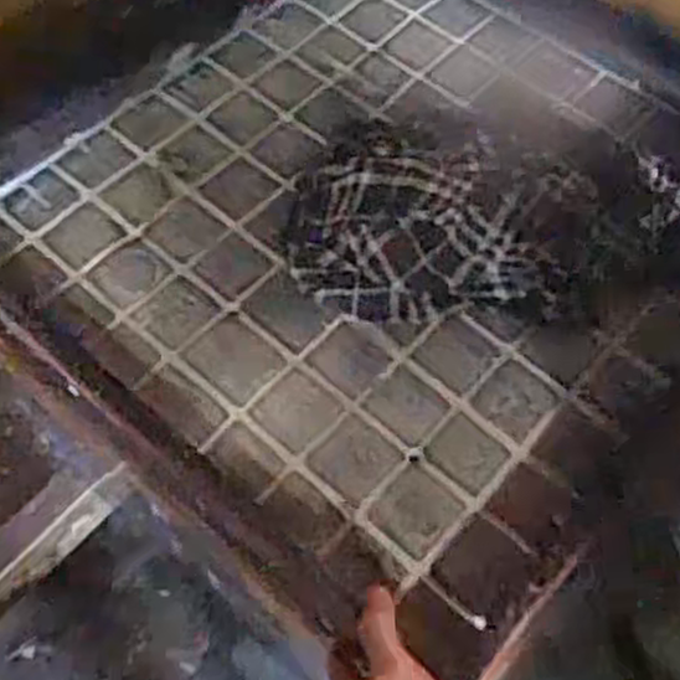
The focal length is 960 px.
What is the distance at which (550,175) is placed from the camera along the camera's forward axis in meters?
0.79

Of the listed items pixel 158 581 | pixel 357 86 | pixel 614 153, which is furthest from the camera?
pixel 158 581

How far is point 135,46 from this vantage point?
1.88 m

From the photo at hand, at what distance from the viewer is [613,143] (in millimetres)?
817

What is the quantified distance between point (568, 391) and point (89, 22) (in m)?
1.39

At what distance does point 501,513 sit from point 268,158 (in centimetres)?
37.0

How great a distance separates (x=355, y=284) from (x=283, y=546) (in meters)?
0.21

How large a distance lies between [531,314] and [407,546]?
0.687 feet

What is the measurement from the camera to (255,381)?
0.73m

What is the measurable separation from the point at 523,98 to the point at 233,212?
0.977ft

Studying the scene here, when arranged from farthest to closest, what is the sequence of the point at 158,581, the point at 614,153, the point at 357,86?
the point at 158,581, the point at 357,86, the point at 614,153

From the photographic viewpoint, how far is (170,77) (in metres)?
0.90

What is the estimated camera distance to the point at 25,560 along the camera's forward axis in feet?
3.50

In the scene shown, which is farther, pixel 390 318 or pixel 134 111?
pixel 134 111

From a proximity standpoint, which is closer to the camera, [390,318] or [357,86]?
[390,318]

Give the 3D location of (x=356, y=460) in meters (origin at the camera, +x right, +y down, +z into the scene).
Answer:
(0.013, 0.086, 0.702)

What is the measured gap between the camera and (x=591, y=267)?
2.469 feet

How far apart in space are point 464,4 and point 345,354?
0.43 metres

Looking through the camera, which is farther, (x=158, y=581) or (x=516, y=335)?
(x=158, y=581)

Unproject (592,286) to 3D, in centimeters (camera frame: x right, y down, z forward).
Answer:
(20.1, -4.3, 74.8)

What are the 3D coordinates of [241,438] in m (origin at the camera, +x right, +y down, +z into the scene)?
(-0.070, 0.070, 0.708)

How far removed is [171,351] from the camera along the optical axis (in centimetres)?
74.8

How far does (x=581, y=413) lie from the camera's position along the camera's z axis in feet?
2.33
